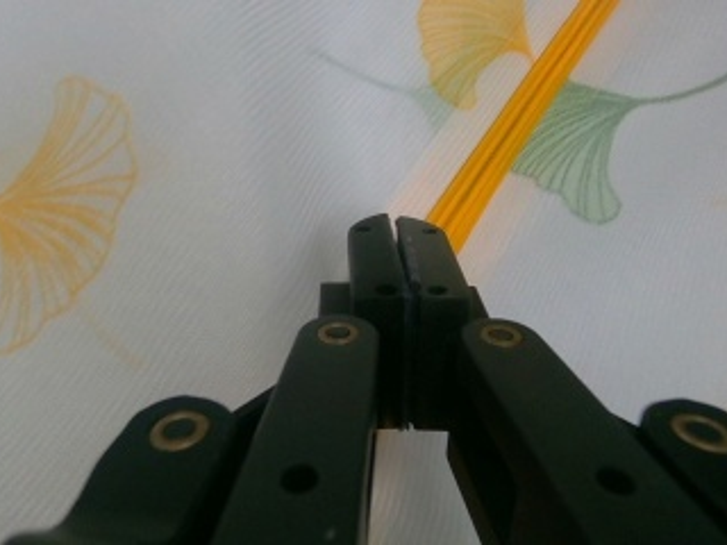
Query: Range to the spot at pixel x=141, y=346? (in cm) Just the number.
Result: 9.9
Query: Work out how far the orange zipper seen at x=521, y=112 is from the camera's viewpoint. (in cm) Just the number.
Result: 13.0
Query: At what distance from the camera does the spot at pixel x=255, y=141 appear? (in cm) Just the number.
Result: 11.6
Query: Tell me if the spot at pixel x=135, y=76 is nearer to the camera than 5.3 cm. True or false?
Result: false
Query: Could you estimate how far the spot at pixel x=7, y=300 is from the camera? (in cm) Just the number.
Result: 9.8
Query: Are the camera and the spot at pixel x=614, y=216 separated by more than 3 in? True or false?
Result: true
